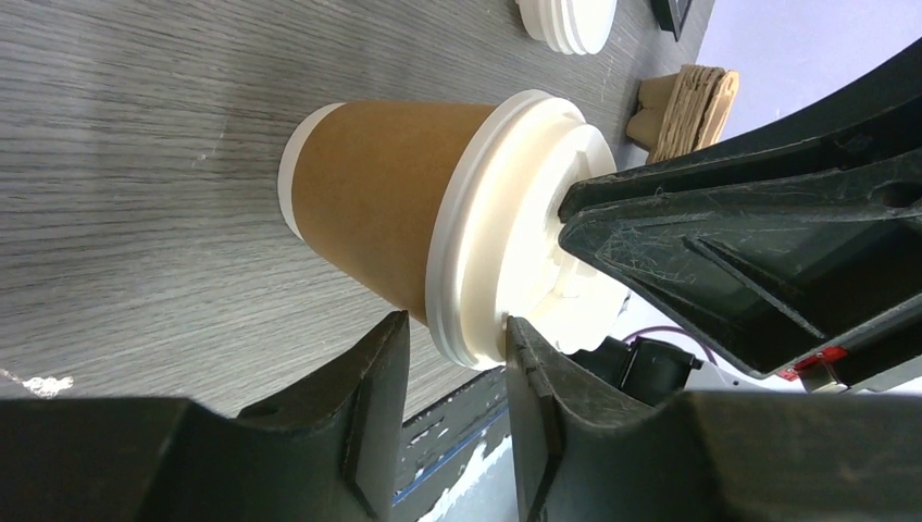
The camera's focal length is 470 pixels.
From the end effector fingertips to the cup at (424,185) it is 5 cm.
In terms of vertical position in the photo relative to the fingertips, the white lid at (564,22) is further up.
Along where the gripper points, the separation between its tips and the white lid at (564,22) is 18 cm.
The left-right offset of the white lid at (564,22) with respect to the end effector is 6 cm to the right.
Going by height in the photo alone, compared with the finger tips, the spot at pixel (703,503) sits lower.
